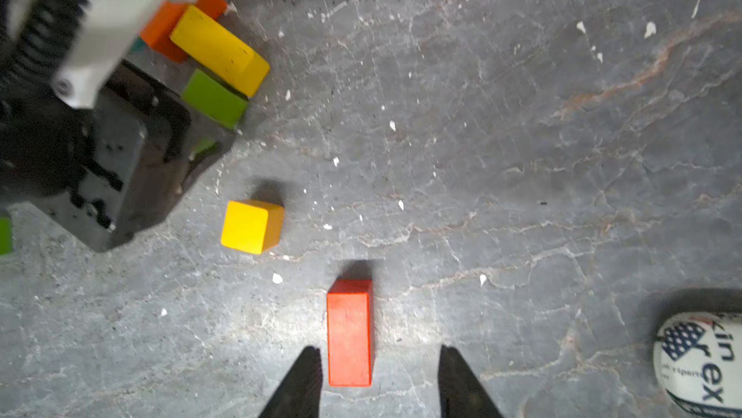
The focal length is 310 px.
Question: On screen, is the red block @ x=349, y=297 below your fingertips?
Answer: No.

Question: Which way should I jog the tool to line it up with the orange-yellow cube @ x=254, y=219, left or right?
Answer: Easy: left.

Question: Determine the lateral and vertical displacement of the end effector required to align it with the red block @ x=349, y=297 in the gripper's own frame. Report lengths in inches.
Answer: It's 1.1 inches left and 2.7 inches down.

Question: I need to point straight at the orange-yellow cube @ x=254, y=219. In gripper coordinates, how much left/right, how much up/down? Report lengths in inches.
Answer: It's 3.6 inches left and 1.1 inches down.

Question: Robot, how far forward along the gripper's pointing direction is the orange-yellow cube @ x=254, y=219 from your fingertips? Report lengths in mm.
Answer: About 117 millimeters.

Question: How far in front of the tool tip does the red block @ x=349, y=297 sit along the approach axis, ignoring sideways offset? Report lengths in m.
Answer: 0.092 meters forward.

